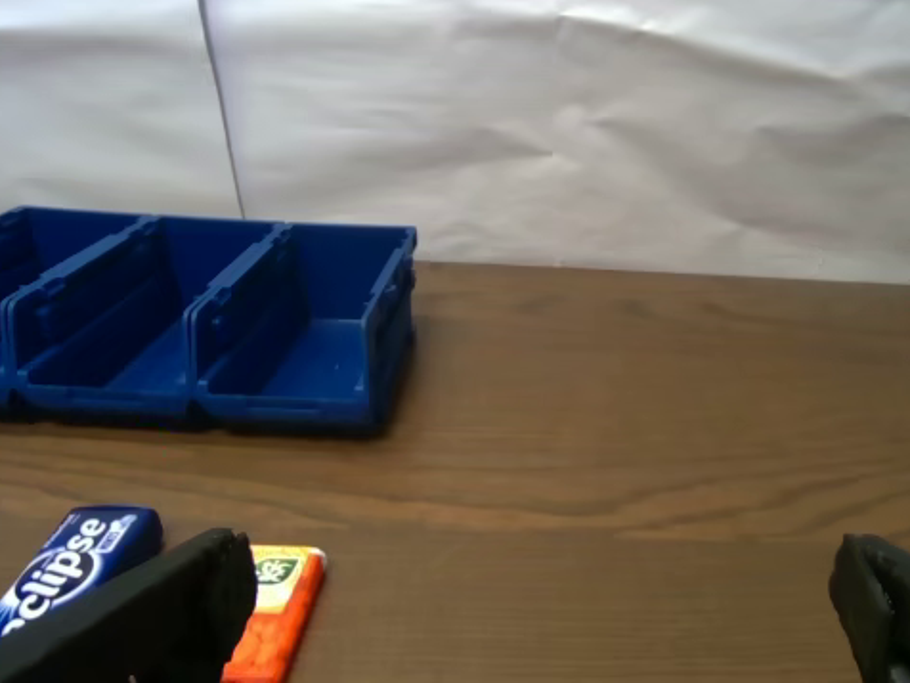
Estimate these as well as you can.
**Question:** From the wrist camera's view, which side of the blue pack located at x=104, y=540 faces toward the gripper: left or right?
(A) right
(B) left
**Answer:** A

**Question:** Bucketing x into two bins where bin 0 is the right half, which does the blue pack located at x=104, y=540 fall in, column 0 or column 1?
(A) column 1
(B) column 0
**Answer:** A

